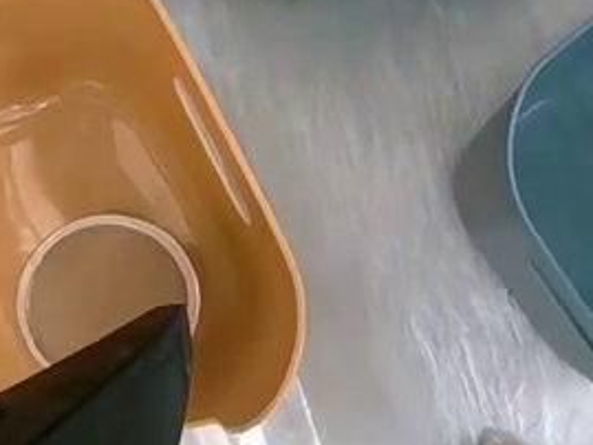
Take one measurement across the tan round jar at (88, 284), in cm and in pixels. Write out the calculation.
Real size ≈ 5.6 cm
Edge pixels: (17, 303), (188, 259)
Size in pixels = √((188 − 17)² + (303 − 259)²) = 177 px
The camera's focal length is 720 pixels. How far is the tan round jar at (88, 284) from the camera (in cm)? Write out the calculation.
Distance from the camera = focal length × real size ÷ size in pixels = 720 × 5.6 ÷ 177 = 22.8 cm
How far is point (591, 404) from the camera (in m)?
0.38
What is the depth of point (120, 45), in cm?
29.0
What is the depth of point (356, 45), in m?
0.38
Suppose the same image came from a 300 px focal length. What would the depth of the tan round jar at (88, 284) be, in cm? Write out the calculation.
Distance from the camera = focal length × real size ÷ size in pixels = 300 × 5.6 ÷ 177 = 9.5 cm
